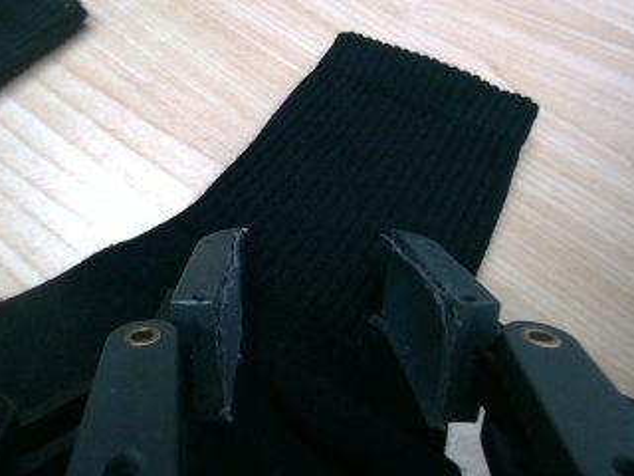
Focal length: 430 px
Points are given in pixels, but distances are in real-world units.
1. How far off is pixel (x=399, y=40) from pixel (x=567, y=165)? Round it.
I get 8 centimeters.
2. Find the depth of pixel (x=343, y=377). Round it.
9 centimeters.
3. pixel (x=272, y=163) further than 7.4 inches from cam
no
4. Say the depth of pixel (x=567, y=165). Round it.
I'd estimate 15 centimeters.
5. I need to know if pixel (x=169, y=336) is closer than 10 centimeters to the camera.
yes
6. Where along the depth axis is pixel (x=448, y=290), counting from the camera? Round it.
Around 7 centimeters.
